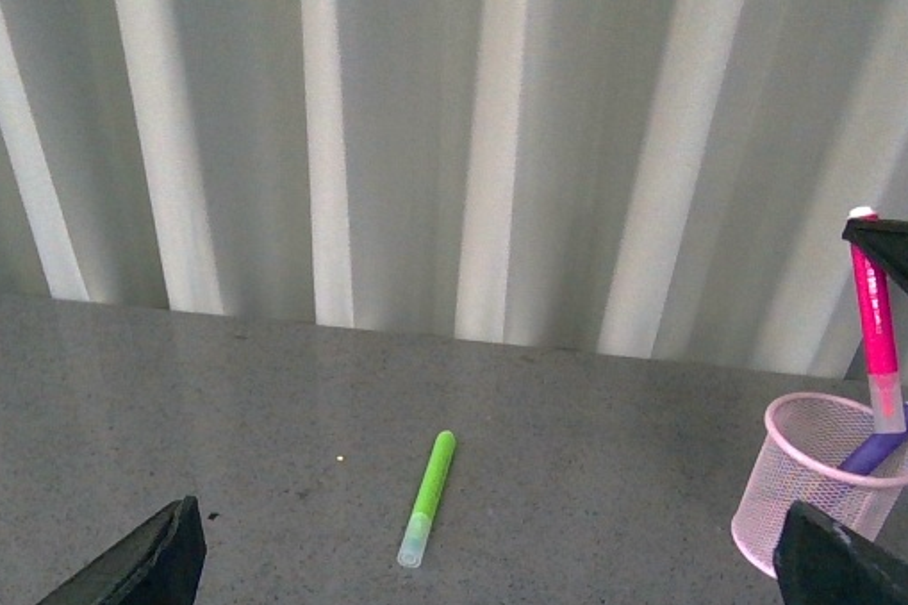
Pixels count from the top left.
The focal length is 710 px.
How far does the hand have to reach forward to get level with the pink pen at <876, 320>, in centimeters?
Something like 25.1 centimeters.
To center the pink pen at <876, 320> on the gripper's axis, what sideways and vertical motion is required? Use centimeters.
It's 22.7 centimeters to the right and 8.5 centimeters down in the gripper's frame.
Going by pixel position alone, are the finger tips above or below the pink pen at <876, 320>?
The finger tips appear below the pink pen at <876, 320> in the image.
